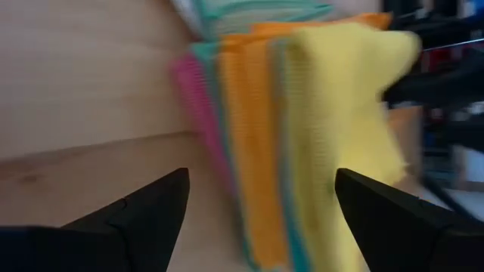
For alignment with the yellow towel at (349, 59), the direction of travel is right.
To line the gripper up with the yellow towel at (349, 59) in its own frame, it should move 0.047 meters right and 0.050 meters up.
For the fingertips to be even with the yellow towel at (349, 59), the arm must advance 0.044 meters.
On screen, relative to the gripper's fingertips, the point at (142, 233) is lower.
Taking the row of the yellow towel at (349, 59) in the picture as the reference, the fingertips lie below it.
